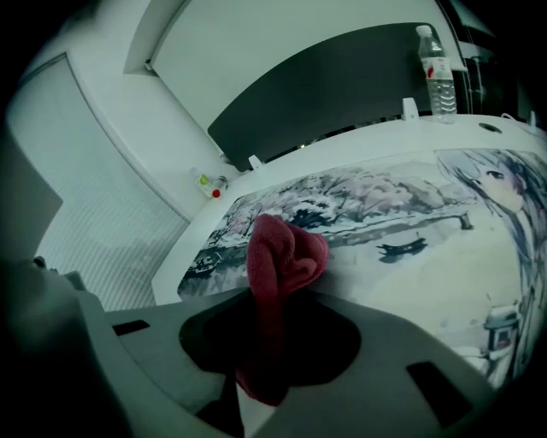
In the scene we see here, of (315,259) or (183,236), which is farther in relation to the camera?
(183,236)

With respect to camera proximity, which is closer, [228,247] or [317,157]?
[228,247]

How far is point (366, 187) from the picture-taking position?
0.14 meters

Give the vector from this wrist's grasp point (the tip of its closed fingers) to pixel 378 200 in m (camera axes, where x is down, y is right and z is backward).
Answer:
(-0.078, 0.128, -0.017)

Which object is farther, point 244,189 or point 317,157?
point 244,189

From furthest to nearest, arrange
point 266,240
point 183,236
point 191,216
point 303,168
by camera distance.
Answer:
point 191,216
point 183,236
point 303,168
point 266,240

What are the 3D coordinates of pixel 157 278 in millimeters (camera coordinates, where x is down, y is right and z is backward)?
(213, -436, -369)

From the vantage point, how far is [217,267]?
0.20m

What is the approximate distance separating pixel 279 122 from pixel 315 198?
0.32 meters

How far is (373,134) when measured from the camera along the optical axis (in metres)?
0.22

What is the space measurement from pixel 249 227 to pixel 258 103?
37.7cm

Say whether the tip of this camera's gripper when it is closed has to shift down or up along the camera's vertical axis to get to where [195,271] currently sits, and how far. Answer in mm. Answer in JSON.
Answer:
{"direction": "down", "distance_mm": 51}

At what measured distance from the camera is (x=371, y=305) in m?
0.07

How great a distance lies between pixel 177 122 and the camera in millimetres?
518

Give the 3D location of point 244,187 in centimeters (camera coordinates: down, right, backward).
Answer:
(-11.6, -9.6, -42.5)

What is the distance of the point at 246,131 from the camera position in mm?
397

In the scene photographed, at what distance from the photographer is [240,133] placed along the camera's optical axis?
411 millimetres

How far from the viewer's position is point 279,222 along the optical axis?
10.1 cm

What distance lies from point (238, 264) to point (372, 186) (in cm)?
21.4

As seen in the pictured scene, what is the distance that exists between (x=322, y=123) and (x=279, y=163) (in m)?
0.18

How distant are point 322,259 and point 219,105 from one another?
77.7 centimetres

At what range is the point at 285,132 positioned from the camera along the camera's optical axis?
1.197 ft

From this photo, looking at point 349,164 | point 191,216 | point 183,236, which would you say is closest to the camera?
point 349,164

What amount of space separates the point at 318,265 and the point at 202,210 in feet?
2.07

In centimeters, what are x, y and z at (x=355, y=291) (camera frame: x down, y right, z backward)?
(5.5, 6.6, -8.5)

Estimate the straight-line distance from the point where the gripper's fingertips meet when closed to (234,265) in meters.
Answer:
0.10

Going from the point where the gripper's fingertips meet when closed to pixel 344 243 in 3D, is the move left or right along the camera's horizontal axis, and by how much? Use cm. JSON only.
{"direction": "right", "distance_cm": 7.8}
